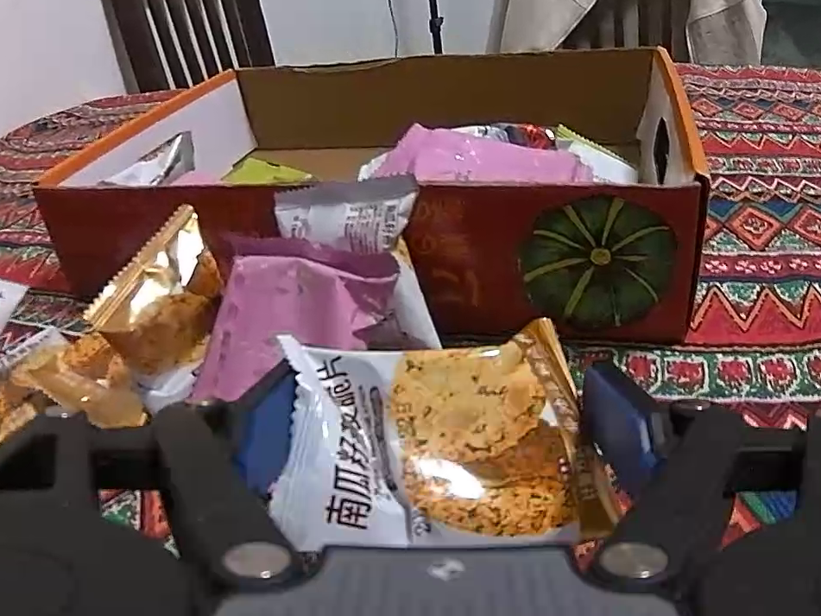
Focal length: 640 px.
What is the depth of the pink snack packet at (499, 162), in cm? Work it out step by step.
Physical size ≈ 8.9 cm
Edge pixels: (391, 149), (592, 173)
Apparent size = √((592 - 391)² + (173 - 149)²) = 202 px
Distance from the camera = focal length · physical size / apparent size = 640 · 8.9 / 202 = 28.2 cm
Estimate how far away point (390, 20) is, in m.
1.819
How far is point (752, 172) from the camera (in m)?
0.377
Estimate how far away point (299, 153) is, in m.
0.489
